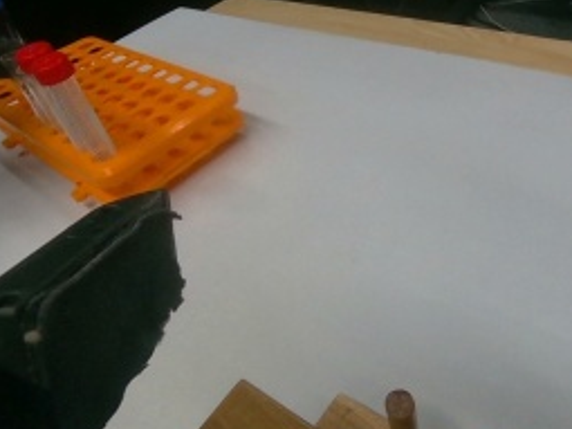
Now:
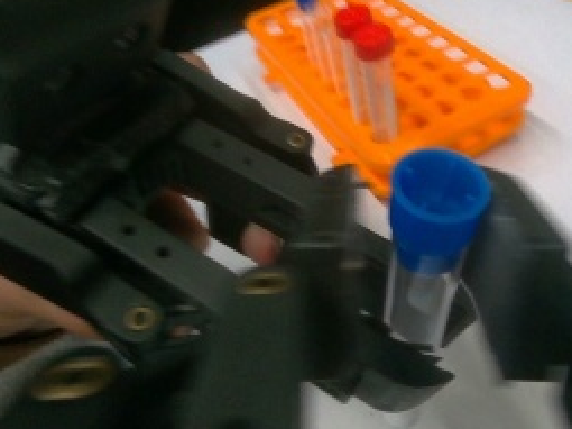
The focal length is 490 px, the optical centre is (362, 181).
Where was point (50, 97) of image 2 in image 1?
out of view
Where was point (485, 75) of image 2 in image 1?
[197, 89]
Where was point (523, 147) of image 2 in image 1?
[250, 142]
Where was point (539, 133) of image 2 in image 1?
[263, 129]
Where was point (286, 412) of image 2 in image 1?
on the gripper
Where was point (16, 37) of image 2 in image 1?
out of view
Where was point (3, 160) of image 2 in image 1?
out of view
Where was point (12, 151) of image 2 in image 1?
out of view
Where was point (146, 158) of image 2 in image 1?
out of view
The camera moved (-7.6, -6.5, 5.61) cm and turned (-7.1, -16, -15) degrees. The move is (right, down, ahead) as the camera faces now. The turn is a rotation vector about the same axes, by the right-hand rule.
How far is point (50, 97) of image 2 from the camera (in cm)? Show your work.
Match in image 1: out of view, so can't triangulate
Estimated depth ≈ 11.6 cm
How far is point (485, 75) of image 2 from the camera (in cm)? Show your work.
Match in image 1: (197, 89)
Lens distortion: small
Without the rotation = (197, 89) rotated by (7.1, 16, 15) degrees = (372, 8)
Disparity in x = 372 − 485 = -113 px
Pixels from centre = 372 − 362 = 10 px
Depth = (focal length × move right − pixels from centre × move ahead) ÷ disparity = (490 × (-7.6) − 10 × 5.61) ÷ (-113) = (-3724 − 56.1) ÷ (-113) = -3780.1 ÷ (-113) = 33.5 cm
